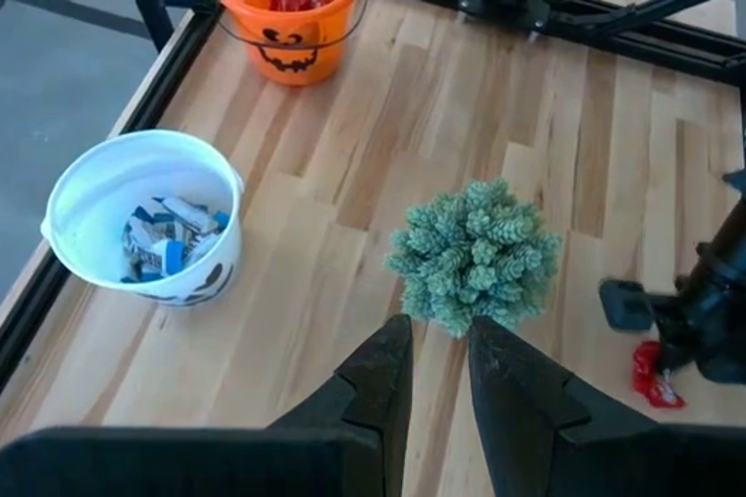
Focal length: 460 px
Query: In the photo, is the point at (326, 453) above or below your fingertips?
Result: below
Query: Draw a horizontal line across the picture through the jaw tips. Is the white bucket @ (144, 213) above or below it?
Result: above
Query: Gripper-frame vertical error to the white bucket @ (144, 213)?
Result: down 5.6 cm
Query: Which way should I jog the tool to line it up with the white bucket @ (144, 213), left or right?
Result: left
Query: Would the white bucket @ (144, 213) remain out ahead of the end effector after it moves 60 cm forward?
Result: nope
